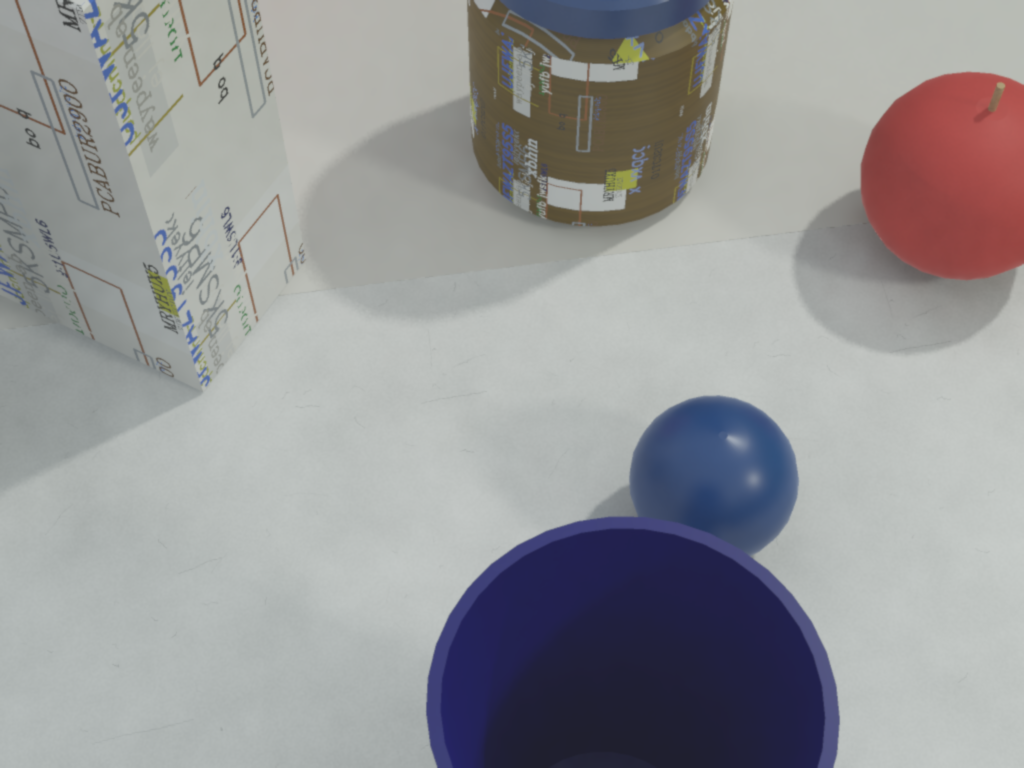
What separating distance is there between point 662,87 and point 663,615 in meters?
0.181

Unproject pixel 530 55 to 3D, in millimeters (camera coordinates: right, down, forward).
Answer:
(6, -99, 455)

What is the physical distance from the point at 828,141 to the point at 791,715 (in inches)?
10.65

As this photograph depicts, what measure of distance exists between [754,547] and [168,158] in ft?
0.638

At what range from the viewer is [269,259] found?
1.595ft

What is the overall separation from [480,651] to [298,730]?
10.6 cm

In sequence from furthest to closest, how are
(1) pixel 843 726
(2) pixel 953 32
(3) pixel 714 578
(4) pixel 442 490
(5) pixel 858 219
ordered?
(2) pixel 953 32 → (5) pixel 858 219 → (4) pixel 442 490 → (1) pixel 843 726 → (3) pixel 714 578

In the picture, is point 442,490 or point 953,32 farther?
point 953,32

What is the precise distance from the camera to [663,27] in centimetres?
44.7

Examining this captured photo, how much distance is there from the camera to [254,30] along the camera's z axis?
420 mm

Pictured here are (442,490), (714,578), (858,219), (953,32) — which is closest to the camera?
(714,578)

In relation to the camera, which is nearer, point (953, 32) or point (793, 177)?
point (793, 177)

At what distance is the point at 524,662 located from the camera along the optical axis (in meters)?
0.361

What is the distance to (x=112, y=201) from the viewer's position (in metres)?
0.412

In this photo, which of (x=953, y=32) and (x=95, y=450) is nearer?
(x=95, y=450)

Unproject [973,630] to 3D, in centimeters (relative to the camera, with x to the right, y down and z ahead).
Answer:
(13.4, 7.2, 43.7)

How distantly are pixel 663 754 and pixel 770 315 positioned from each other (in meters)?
0.162

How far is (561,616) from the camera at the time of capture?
1.164 feet

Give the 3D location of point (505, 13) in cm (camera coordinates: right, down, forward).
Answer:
(-0.2, -11.2, 45.6)

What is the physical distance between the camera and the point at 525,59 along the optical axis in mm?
458

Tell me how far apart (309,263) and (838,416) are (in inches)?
7.21

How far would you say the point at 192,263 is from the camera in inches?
17.38

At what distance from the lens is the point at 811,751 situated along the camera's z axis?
0.312 m
